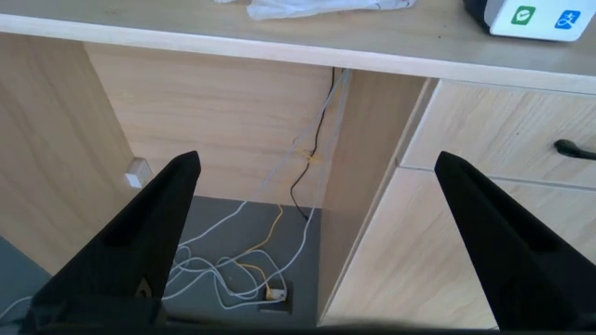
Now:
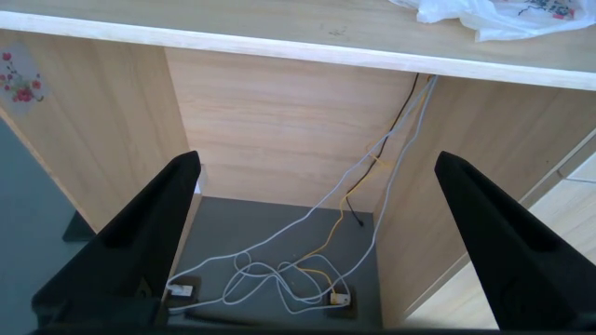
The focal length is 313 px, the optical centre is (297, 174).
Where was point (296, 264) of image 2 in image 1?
[236, 259]
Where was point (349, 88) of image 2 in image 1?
[272, 81]
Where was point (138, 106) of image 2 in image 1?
[45, 98]
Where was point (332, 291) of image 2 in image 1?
[267, 286]
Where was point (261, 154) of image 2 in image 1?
[199, 148]
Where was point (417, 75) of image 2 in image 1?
[333, 68]
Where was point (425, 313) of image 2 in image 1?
[343, 307]
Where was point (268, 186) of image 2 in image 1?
[213, 181]
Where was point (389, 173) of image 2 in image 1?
[328, 168]
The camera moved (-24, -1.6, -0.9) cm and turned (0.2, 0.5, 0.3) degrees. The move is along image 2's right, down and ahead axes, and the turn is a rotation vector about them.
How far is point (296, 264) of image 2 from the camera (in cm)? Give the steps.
In image 1: (236, 259)
Lens distortion: small
With the camera's turn undone = (236, 259) rotated by (-0.2, -0.5, -0.3) degrees = (234, 261)
Disparity in x = 234 - 296 = -62 px
Pixels from centre = 234 - 297 = -63 px
Depth = (focal length · move right - pixels from centre · move ahead) / disparity = (313 · (-24) - (-63) · (-0.9)) / (-62) = (-7512 - 56.7) / (-62) = -7568.7 / (-62) = 122.1 cm
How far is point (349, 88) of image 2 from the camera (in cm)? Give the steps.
In image 1: (272, 81)
Lens distortion: small
With the camera's turn undone = (272, 81) rotated by (-0.2, -0.5, -0.3) degrees = (269, 82)
Disparity in x = 269 - 349 = -80 px
Pixels from centre = 269 - 297 = -28 px
Depth = (focal length · move right - pixels from centre · move ahead) / disparity = (313 · (-24) - (-28) · (-0.9)) / (-80) = (-7512 - 25.2) / (-80) = -7537.2 / (-80) = 94.2 cm
